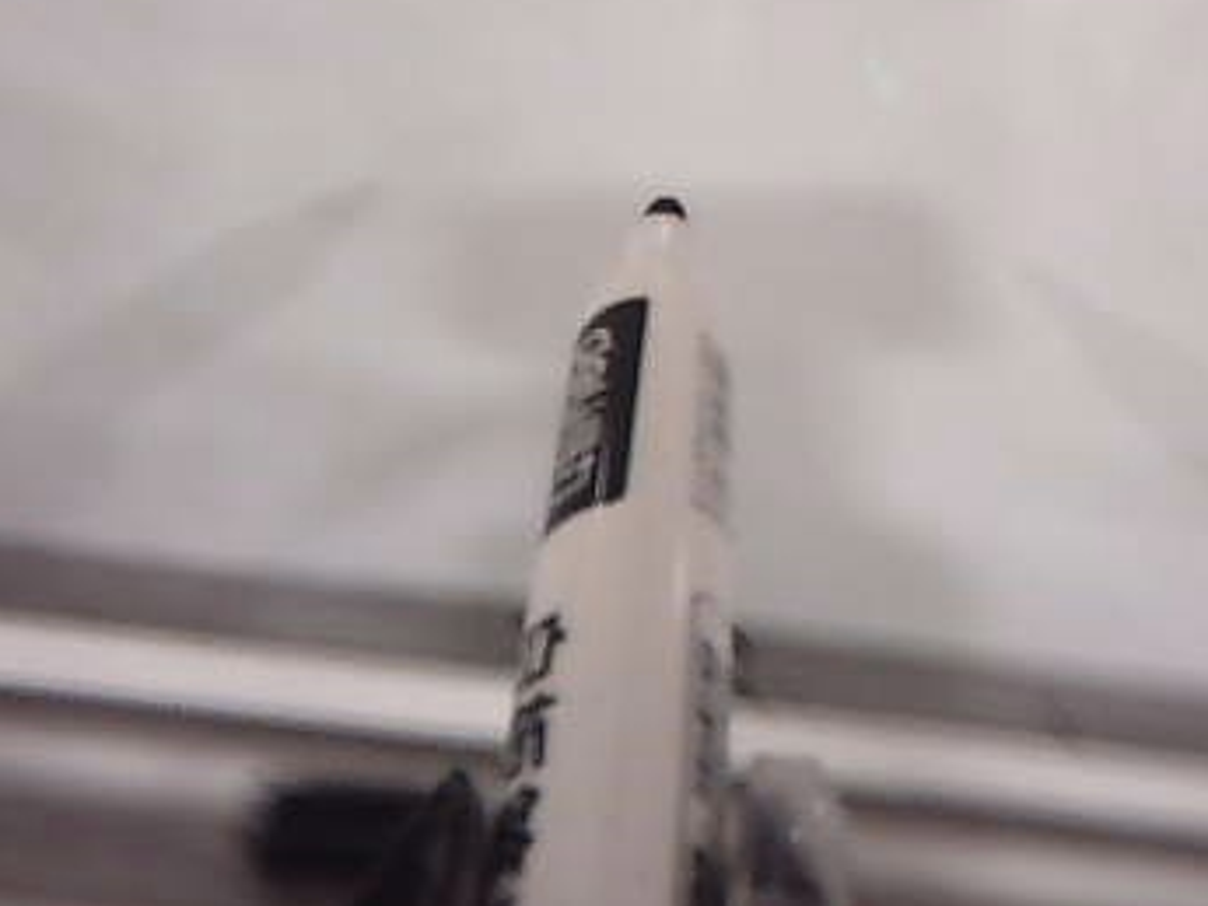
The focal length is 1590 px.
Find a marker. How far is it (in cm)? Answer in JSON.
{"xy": [604, 837], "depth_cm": 9.1}
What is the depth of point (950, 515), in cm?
27.9
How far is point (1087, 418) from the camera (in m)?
0.267
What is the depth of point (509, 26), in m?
0.239
